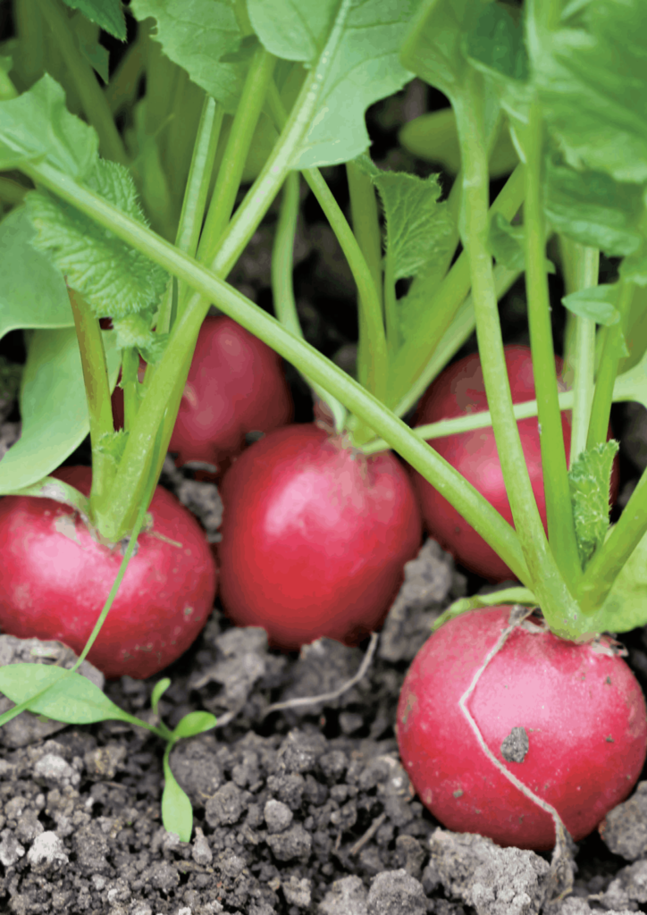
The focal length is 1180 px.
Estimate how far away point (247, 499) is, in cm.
17.0
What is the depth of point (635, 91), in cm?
11.6
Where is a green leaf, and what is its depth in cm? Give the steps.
Position in the image: (99, 247)
Edges: (46, 192), (138, 311)
Apparent span = √((138 - 46)² + (311 - 192)²) = 150 px
Real span ≈ 1.7 cm
Distance = focal length · real span / apparent span = 1180 · 1.7 / 150 = 13.4 cm
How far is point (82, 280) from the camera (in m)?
0.13
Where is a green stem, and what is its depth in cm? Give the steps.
Position in the image: (497, 375)
Edges: (469, 78), (557, 632)
Apparent span = √((557 - 469)² + (632 - 78)²) = 561 px
Real span ≈ 6.5 cm
Distance = focal length · real span / apparent span = 1180 · 6.5 / 561 = 13.7 cm
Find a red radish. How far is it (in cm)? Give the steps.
Position in the image: (482, 456)
Edges: (470, 569), (505, 348)
Apparent span = √((505 - 470)² + (569 - 348)²) = 224 px
Real span ≈ 3.3 cm
Distance = focal length · real span / apparent span = 1180 · 3.3 / 224 = 17.4 cm
